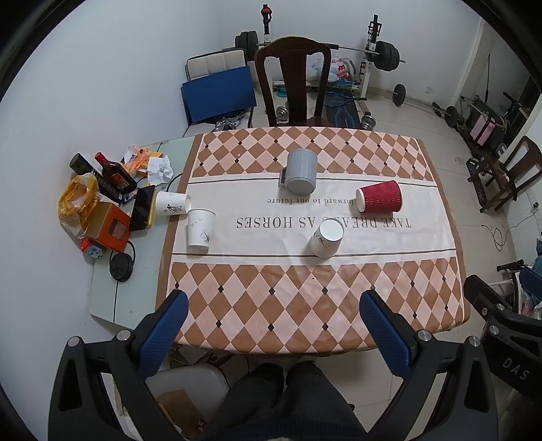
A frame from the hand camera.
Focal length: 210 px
- If the bottle near (115, 173) were in the middle of the frame, which direction, left or right, would the camera turn to put the red paper cup near (379, 202) there instead?
- Right
- If the image were mistakenly rotated a full 360 degrees, which side of centre would the bottle near (115, 173) land on, right or left?
- Left
- Pushing it toward the image centre, which direction does the red paper cup near (379, 202) go: right or left?
- Left
